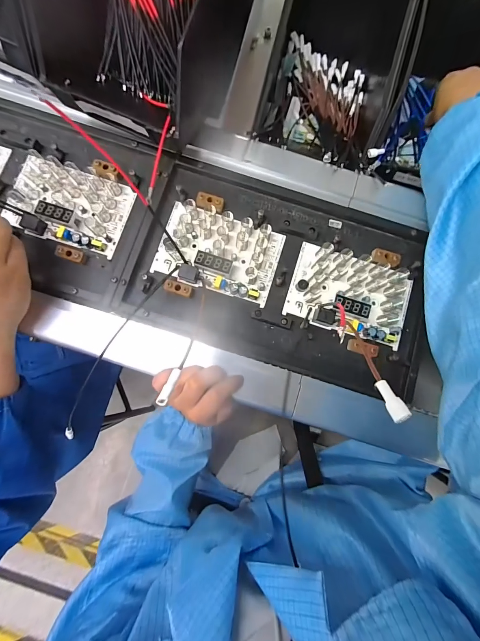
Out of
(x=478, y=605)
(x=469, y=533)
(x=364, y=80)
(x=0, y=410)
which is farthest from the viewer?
(x=364, y=80)

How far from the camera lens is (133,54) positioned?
12.11 inches

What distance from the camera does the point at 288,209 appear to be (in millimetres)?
340

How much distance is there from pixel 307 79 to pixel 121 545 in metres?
0.669

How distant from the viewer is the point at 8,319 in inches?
10.65

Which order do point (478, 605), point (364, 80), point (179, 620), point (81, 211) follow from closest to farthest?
point (478, 605) < point (179, 620) < point (81, 211) < point (364, 80)

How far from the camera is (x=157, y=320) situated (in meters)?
0.315

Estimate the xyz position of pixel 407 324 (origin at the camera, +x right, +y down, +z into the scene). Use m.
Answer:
(0.193, 0.004, 0.327)

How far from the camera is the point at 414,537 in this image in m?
0.186

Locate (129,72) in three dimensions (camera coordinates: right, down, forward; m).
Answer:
(-0.124, -0.277, 0.318)

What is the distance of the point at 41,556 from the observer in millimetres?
933

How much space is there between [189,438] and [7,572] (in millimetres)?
1094

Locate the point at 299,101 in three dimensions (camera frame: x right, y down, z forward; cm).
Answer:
(9.1, -33.5, 43.4)

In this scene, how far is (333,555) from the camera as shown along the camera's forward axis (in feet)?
0.736

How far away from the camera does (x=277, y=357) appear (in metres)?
0.318

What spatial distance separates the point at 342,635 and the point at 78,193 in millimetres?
435

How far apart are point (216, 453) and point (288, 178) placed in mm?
439

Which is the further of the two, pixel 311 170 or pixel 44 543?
pixel 44 543

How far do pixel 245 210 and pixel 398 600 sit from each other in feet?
1.134

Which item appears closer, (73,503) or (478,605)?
(478,605)

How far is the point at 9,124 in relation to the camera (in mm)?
342

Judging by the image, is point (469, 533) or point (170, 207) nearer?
point (469, 533)

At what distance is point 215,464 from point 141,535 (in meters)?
0.174
